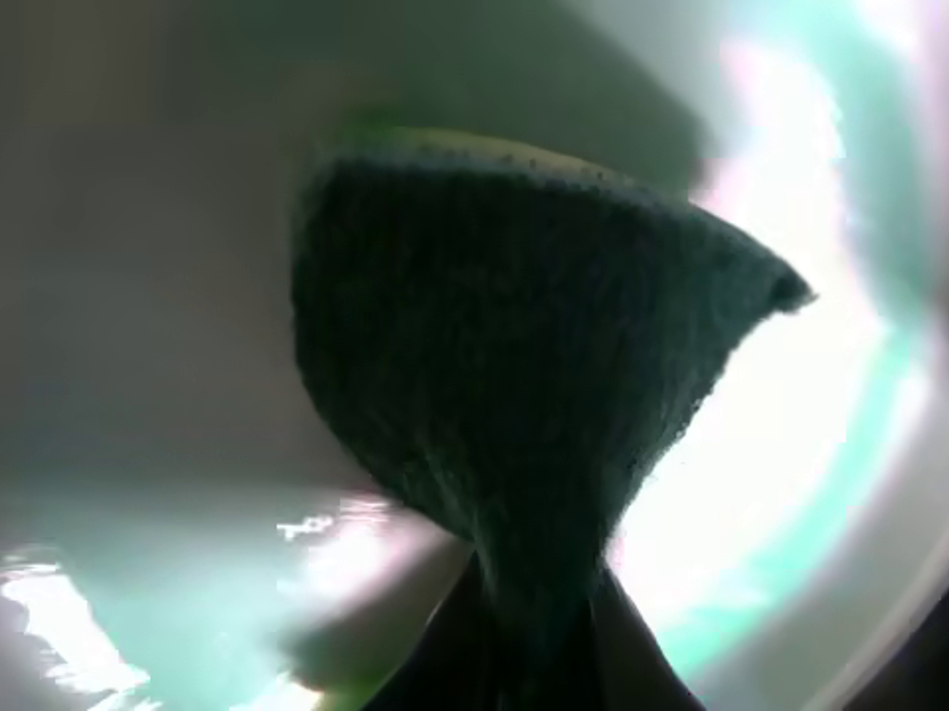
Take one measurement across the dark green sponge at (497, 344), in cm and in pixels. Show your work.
Actual size ≈ 5.6 cm
Edges: (301, 200), (657, 461)
Size in the image = √((657 − 301)² + (461 − 200)²) = 441 px
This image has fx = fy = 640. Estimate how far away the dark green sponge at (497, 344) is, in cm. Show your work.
Depth = focal length × actual size / size in the image = 640 × 5.6 / 441 = 8.1 cm
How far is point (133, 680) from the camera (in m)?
0.100
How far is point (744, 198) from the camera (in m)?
0.105
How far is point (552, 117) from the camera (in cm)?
8.8
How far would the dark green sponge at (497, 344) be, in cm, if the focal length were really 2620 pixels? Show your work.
Depth = focal length × actual size / size in the image = 2620 × 5.6 / 441 = 33.3 cm
